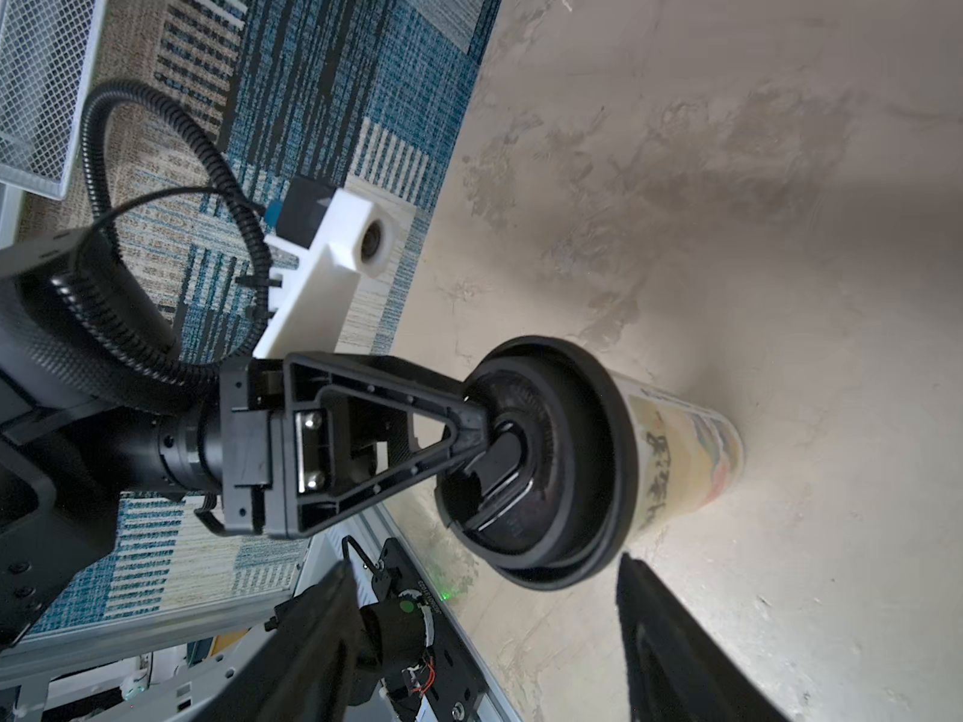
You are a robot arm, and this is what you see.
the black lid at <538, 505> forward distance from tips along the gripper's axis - 1.6 inches.
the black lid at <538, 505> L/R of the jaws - Right.
